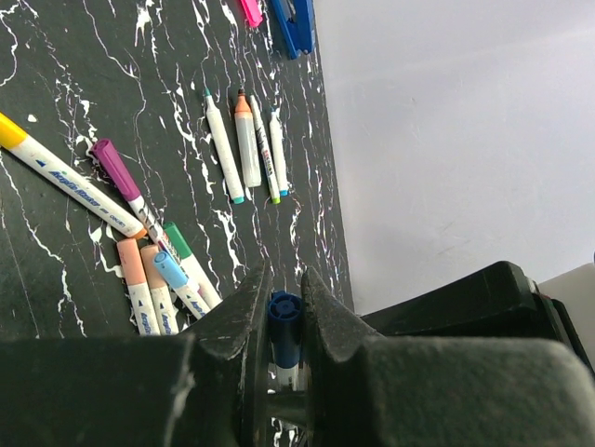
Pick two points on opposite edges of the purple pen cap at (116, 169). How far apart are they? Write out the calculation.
True size: about 4.2 cm
Opposite edges: (98, 140), (134, 198)
Size in the image = sqrt((134 - 98)^2 + (198 - 140)^2) = 68 px
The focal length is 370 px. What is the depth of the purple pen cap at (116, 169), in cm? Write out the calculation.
Depth = focal length * true size / size in the image = 370 * 4.2 / 68 = 22.9 cm
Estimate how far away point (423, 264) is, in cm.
73.2
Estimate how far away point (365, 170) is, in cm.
73.0
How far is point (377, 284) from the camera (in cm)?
77.3
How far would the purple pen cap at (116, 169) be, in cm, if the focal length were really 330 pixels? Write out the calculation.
Depth = focal length * true size / size in the image = 330 * 4.2 / 68 = 20.4 cm
